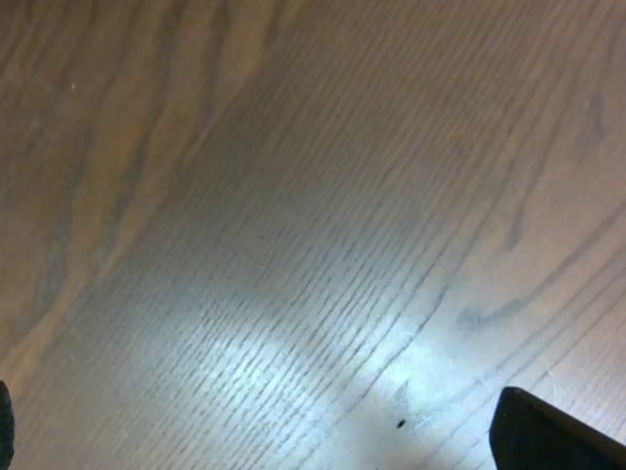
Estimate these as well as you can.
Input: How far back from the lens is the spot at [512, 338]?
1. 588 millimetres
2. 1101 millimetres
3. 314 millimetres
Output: 3.
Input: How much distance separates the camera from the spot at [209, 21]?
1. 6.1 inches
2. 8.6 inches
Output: 2.
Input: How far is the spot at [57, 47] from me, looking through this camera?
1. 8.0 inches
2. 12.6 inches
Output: 1.
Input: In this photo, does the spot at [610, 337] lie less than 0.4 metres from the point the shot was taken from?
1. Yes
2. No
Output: 1.
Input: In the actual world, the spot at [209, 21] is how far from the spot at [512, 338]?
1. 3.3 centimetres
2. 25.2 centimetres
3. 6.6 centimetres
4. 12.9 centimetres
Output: 2.
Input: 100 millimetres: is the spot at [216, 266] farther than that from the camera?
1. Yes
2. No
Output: 1.
